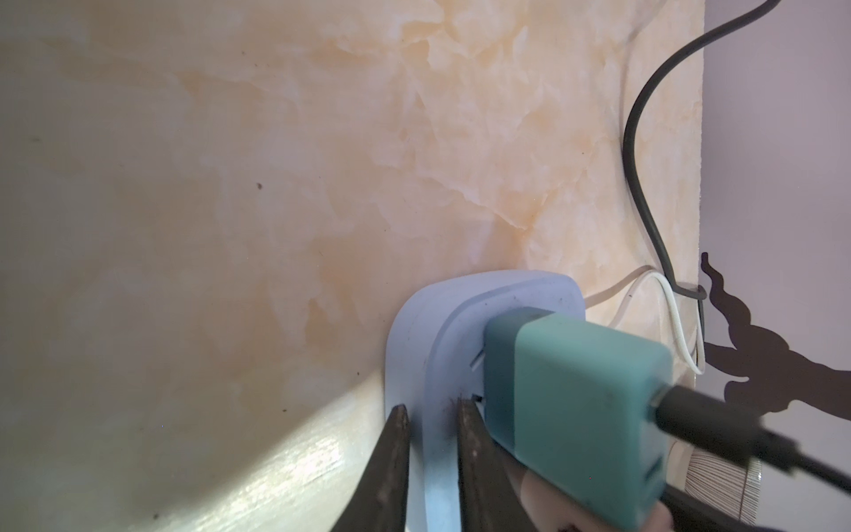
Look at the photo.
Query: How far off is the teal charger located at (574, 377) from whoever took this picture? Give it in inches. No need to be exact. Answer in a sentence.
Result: The distance between the camera and the teal charger comes out to 3 inches.
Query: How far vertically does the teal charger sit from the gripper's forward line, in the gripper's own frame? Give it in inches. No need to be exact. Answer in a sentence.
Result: In the end effector frame, the vertical misalignment between the approach axis and the teal charger is 1 inch up.
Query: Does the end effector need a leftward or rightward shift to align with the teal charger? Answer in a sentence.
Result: With the gripper as reference, the teal charger sits to the right.
